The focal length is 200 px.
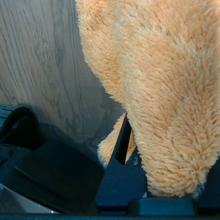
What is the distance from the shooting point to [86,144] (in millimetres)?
555

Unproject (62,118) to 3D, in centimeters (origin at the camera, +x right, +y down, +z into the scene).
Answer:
(-12.1, 2.2, 53.3)

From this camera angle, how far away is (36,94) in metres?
0.517

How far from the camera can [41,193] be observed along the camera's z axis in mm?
376

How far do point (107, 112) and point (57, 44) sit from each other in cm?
18.8

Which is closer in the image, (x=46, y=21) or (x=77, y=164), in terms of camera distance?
(x=46, y=21)

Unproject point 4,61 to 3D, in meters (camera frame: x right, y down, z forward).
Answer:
(-0.239, -0.113, 0.492)

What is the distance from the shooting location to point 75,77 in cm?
46.9

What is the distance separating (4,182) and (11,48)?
0.943ft

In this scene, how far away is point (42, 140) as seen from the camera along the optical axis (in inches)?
23.03

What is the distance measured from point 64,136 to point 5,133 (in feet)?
0.471

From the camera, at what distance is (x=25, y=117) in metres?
0.511

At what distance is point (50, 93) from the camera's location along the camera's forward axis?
506mm

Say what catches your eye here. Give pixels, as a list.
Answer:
- cloth (172,91)

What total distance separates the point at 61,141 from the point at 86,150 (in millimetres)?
73

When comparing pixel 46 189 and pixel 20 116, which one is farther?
pixel 20 116

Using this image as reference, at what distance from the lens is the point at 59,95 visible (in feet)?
1.646
